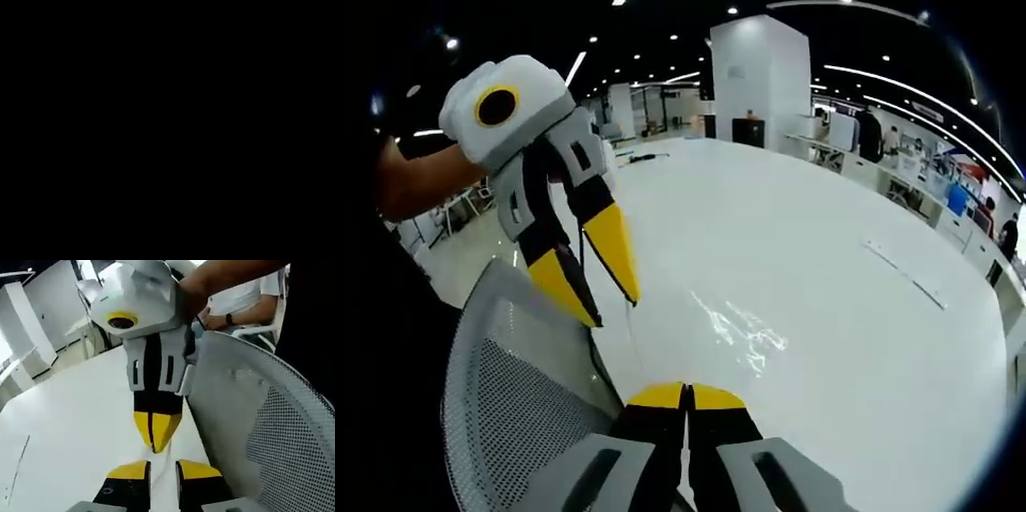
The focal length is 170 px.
Input: Of the spot at pixel (x=42, y=358) and the table seen at (x=58, y=444), which sits deeper in the scene?
Output: The spot at pixel (x=42, y=358).
Input: Compare the depth of the spot at pixel (x=238, y=411) and the spot at pixel (x=84, y=293); which is closer to the camera?
Output: The spot at pixel (x=238, y=411).
Input: Determine whether the spot at pixel (x=49, y=498) or the spot at pixel (x=69, y=362) is closer to the camera.
Output: The spot at pixel (x=49, y=498).
Input: Can you tell how far the spot at pixel (x=29, y=346) is from the camera?
Output: 304 centimeters.
Input: Tell me the distance from the viewpoint to the spot at pixel (x=113, y=464).
Output: 32 centimeters.
